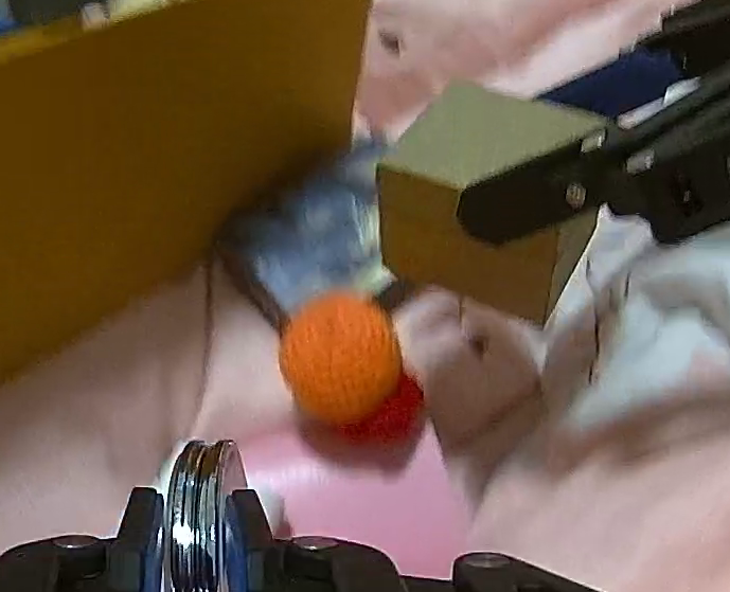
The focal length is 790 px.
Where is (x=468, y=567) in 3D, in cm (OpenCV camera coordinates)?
(1.5, 3.5, 10.0)

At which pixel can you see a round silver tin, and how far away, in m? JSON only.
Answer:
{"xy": [203, 566], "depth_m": 0.125}

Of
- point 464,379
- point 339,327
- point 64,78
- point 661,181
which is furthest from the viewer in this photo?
point 464,379

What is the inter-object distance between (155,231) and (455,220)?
117mm

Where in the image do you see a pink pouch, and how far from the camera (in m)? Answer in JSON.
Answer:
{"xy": [355, 480], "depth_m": 0.285}

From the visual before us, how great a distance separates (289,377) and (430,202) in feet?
0.263

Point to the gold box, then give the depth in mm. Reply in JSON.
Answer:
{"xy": [432, 221], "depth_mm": 241}

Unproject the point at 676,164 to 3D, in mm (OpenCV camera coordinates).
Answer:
(70, -29, 164)

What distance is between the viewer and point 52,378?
10.48 inches

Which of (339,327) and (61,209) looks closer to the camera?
(61,209)

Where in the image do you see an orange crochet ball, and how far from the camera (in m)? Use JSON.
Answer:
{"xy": [338, 347], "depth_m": 0.269}

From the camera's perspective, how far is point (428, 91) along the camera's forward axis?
419 mm

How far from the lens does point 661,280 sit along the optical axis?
0.282m

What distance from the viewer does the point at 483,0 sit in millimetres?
408

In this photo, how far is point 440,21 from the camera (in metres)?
0.409

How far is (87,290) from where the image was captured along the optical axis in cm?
27.2

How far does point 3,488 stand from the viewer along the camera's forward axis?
239 millimetres

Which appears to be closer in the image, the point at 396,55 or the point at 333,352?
the point at 333,352

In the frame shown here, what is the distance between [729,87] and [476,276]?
101 mm

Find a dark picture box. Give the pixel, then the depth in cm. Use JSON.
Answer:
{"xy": [301, 238], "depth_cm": 31.4}

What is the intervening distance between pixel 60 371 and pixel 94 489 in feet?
0.152

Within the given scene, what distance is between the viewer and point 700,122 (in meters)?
0.167
